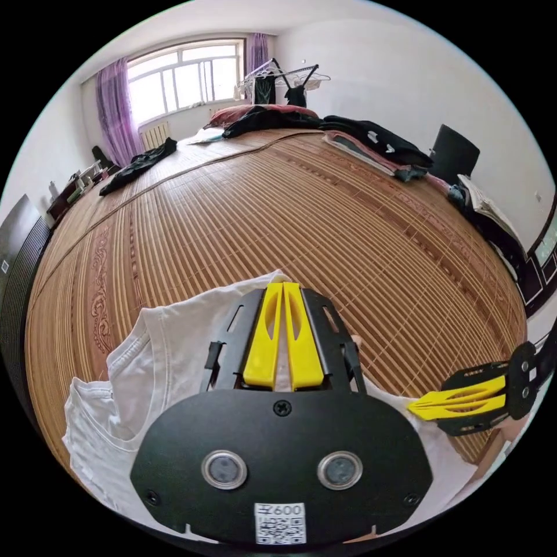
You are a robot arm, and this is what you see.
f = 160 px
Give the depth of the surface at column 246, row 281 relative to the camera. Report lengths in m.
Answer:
0.214 metres
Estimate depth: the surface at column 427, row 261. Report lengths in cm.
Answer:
24.2 centimetres
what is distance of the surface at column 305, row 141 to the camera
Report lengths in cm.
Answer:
49.5 centimetres
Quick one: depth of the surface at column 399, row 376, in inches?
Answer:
6.1 inches
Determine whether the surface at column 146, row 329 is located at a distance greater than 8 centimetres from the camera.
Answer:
yes
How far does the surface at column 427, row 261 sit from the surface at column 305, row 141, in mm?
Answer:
601 millimetres
